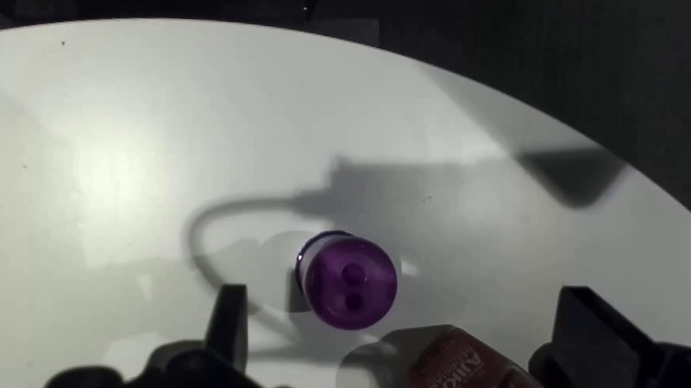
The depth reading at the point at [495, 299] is 34.9 cm.
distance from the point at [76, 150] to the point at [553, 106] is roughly 108.9 cm
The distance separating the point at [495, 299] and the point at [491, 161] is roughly 8.2 cm.
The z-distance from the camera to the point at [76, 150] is 30.9 cm.
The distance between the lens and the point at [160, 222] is 31.6 cm.
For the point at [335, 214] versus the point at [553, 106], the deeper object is the point at [553, 106].
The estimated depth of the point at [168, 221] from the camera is 31.7 cm.
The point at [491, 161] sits 34.7 cm from the camera.
